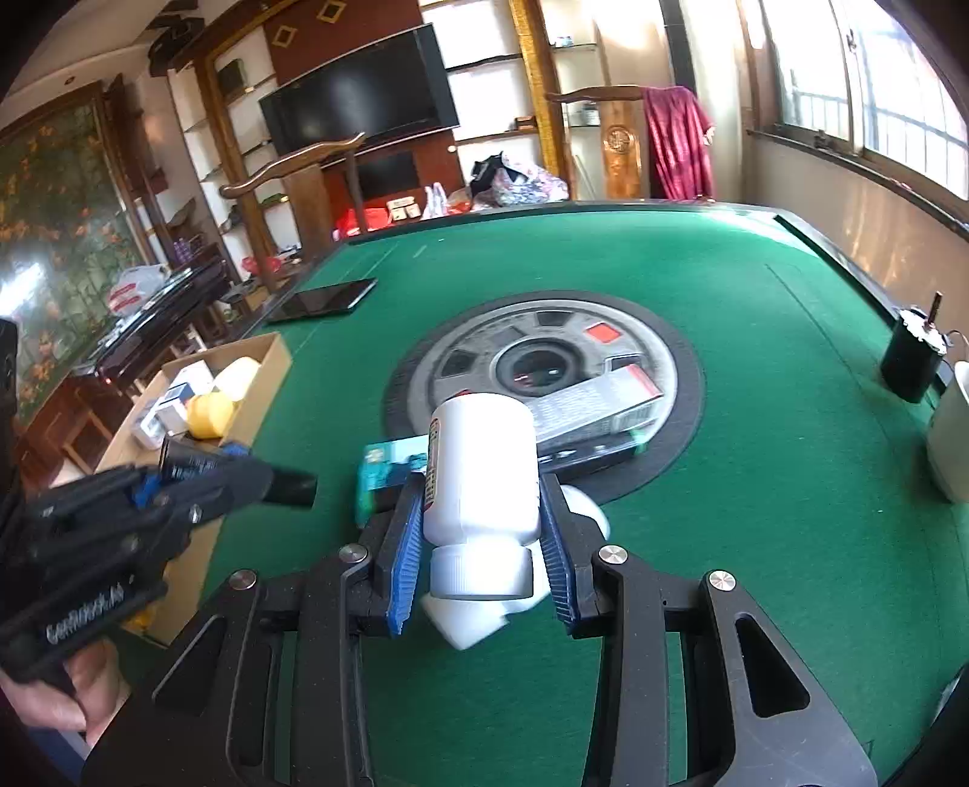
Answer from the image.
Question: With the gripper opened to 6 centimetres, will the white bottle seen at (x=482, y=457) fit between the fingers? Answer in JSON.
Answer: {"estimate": true}

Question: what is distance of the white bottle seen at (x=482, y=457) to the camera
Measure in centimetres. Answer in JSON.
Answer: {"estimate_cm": 10.4}

